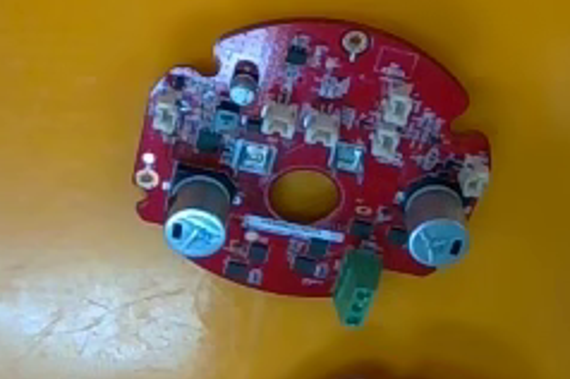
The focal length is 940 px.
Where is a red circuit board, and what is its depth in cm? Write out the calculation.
Pixel: (341, 101)
Edges: (137, 158), (489, 158)
Size in the image = 489 − 137 = 352 px
Real size ≈ 9.3 cm
Depth = focal length × real size ÷ size in the image = 940 × 9.3 ÷ 352 = 24.8 cm
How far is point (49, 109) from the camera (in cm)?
25.0
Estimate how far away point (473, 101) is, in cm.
25.6
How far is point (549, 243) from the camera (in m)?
0.28
